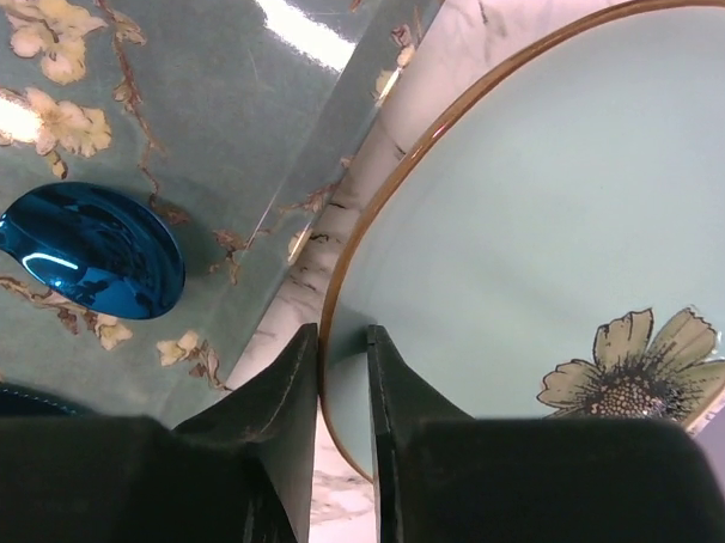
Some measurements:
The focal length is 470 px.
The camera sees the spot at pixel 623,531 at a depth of 2.9cm.
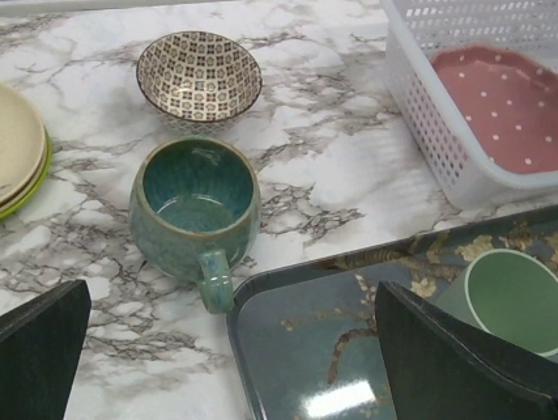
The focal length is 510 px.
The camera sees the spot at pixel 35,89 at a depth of 50.8cm.
